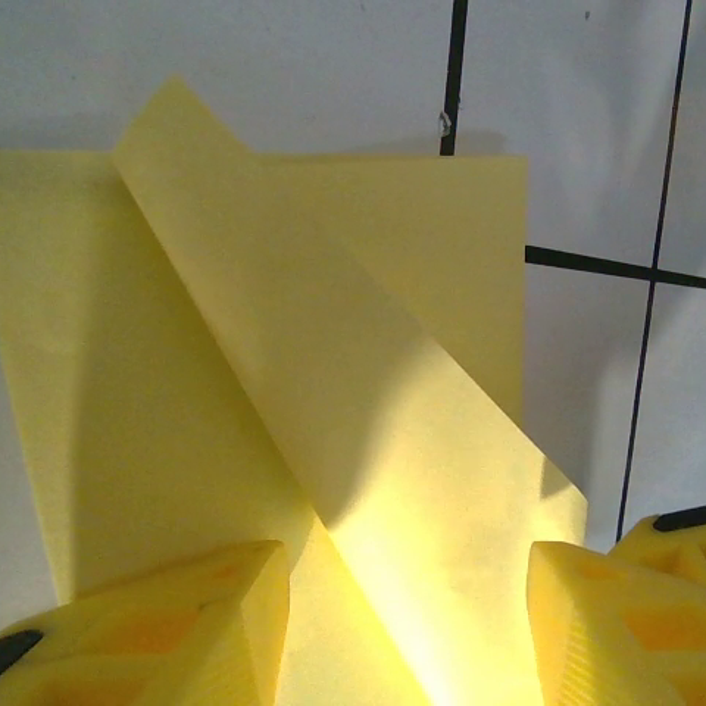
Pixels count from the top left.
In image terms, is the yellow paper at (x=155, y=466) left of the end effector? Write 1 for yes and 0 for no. 1
